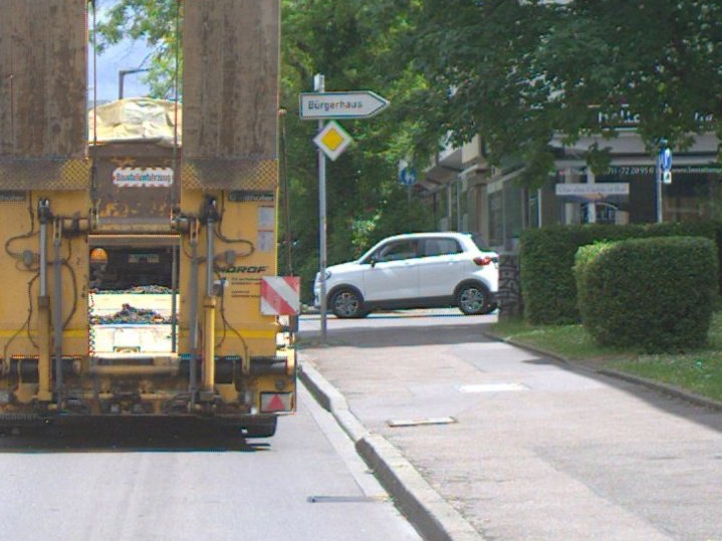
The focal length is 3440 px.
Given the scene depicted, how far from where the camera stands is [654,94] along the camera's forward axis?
57.2m

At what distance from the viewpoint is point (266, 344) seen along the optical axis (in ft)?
81.7

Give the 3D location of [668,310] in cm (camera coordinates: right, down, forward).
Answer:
(341, 44, 3861)

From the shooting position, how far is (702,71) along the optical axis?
52.5m

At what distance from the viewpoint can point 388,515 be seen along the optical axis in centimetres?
1964

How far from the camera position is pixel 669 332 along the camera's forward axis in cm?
3870

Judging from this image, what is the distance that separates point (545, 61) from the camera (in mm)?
55960

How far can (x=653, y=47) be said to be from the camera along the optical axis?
1951 inches

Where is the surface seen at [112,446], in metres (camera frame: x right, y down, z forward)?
(-1.89, 1.34, 26.30)

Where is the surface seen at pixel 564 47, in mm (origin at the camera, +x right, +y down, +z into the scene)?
(2950, -3212, 50247)

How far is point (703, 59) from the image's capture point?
164ft

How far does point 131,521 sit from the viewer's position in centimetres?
1898
